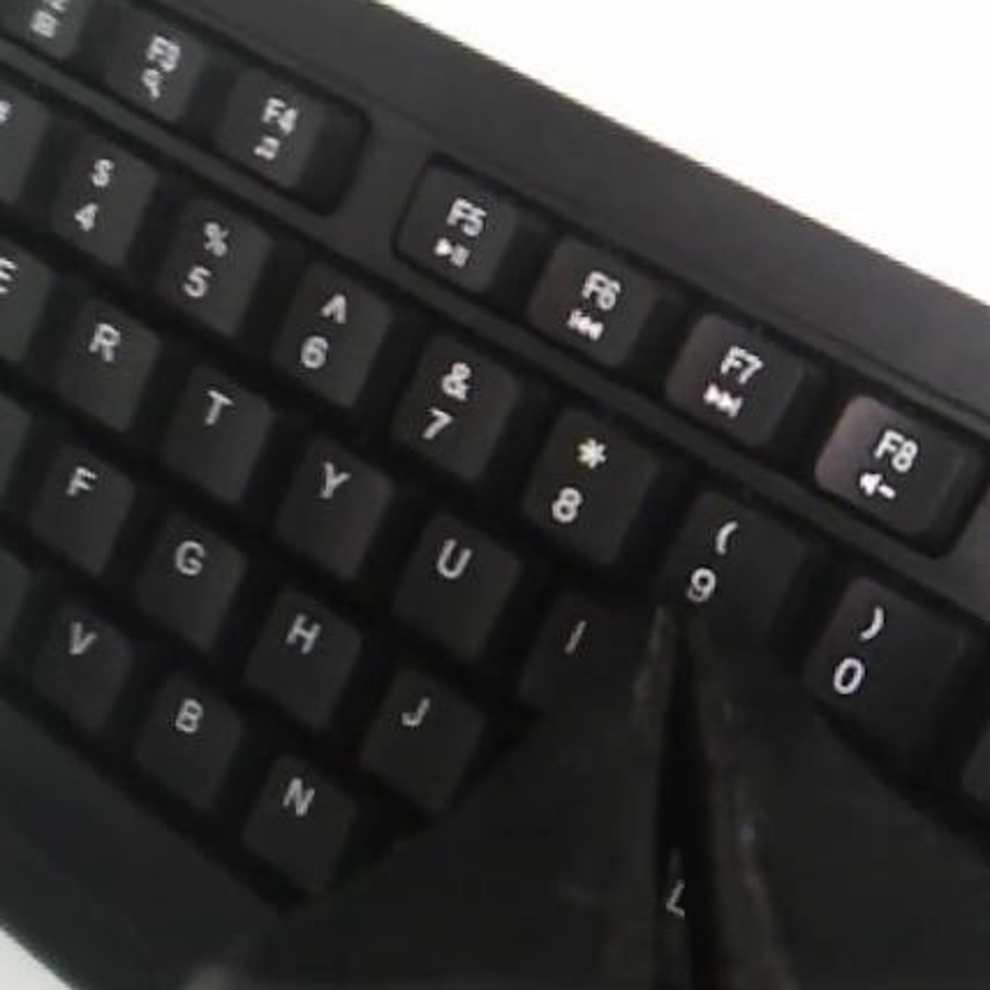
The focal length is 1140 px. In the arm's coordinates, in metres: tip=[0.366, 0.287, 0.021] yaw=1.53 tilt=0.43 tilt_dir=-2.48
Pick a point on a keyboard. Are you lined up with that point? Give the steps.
Keyboard: at (350, 366)
Spot straight below the gripper: (703, 716)
Offset right in the image ≈ -0.047 m
Offset up in the image ≈ 0.039 m
Image right, in the arm's axes = (cos(yaw), sin(yaw)) = (cos(1.53), sin(1.53)) = (0.041, 0.999)
Image up, in the arm's axes = (-sin(yaw), cos(yaw)) = (-0.999, 0.041)
Move = offset right × image right + offset up × image up = -0.047 × (0.041, 0.999) + 0.039 × (-0.999, 0.041) = (-0.041, -0.045) m
New position = tip + move = (0.366, 0.287) + (-0.041, -0.045) = (0.325, 0.242) m
Length of the move = √((-0.041)² + (-0.045)²) = 0.061 m
Lined up (within 0.02 m)? 0.061 ≥ 0.02, so no
